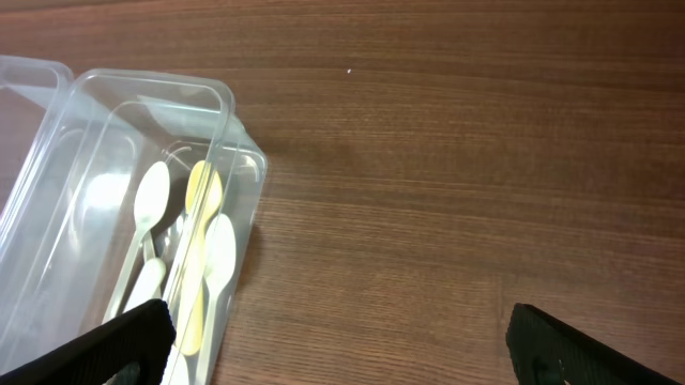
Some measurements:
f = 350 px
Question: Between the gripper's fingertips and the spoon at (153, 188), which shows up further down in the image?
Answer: The gripper's fingertips

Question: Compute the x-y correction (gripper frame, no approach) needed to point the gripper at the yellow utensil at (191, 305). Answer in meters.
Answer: 0.120 meters to the left and 0.128 meters down

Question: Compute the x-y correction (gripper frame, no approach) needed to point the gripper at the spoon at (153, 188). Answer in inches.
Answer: 6.5 inches to the left and 2.1 inches down

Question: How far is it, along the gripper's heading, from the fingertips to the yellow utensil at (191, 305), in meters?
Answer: 0.143 meters

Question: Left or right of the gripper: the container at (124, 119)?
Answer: Left

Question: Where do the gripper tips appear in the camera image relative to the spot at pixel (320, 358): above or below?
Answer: Above

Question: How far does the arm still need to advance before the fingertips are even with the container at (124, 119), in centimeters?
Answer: 21.7 centimeters

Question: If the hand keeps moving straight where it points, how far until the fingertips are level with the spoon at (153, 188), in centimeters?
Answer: 20.3 centimeters

